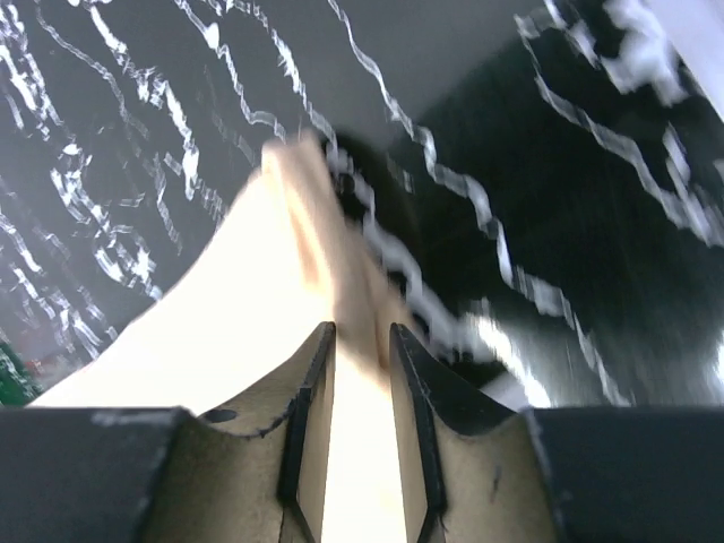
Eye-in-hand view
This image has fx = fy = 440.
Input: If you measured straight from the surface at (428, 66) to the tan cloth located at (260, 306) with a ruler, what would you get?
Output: About 0.121 metres
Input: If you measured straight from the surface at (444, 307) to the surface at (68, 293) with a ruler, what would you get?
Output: About 0.295 metres
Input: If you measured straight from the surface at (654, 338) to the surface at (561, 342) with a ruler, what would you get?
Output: About 0.025 metres
